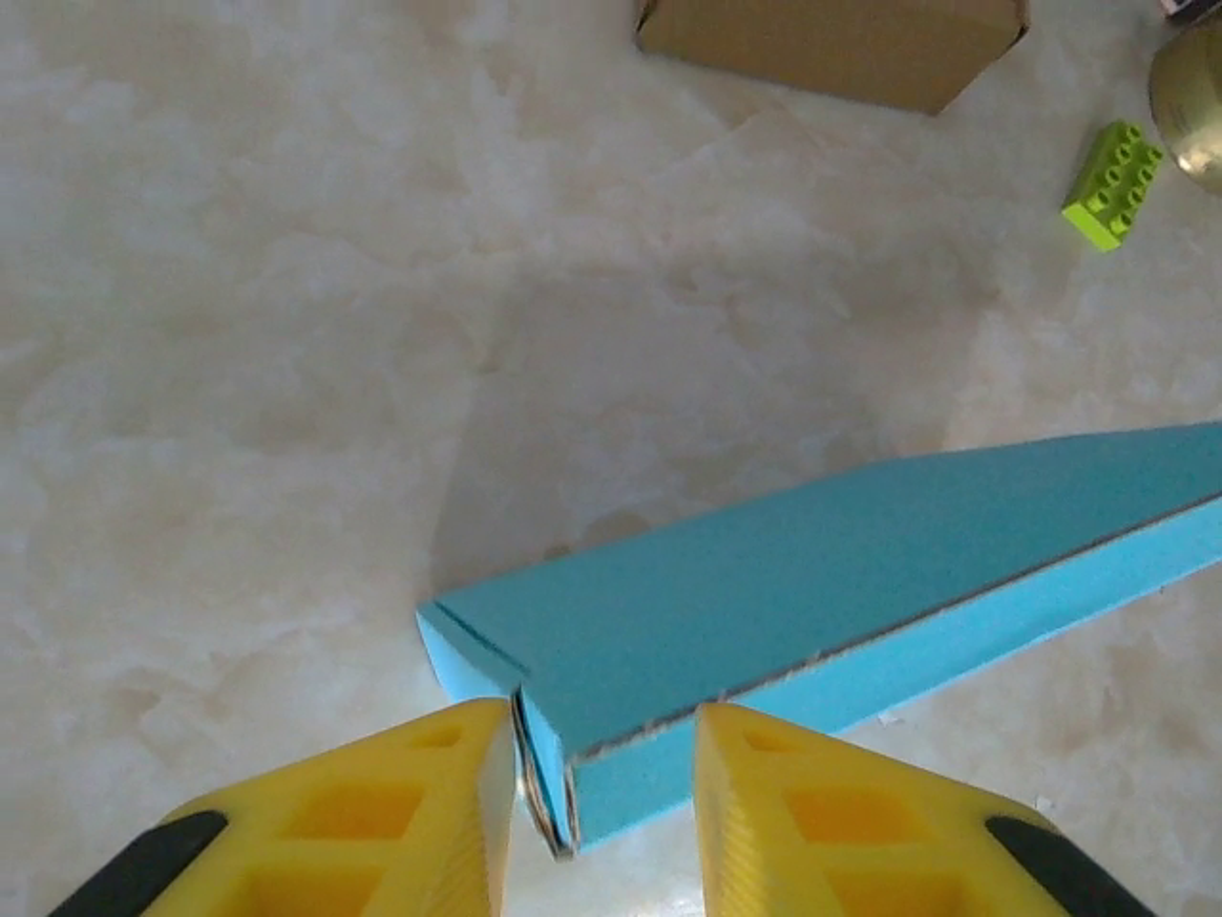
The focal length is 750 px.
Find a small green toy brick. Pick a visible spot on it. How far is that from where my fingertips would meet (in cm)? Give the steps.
Where the fingertips would meet: at (604, 739), depth ≈ 9.4 cm
Small green toy brick: at (1112, 184), depth ≈ 35.6 cm
Forward = object depth − fingertip depth = 35.6 − 9.4 = 26.2 cm
Right of the fingertips ≈ 24.6 cm
Down from the fingertips ≈ -16.9 cm
Straight-line distance = √(forward² + right² + down²) = √(26.2² + 24.6² + (-16.9)²) = 39.7 cm
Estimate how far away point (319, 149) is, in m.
0.255
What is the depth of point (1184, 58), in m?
0.383
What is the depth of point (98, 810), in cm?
20.6
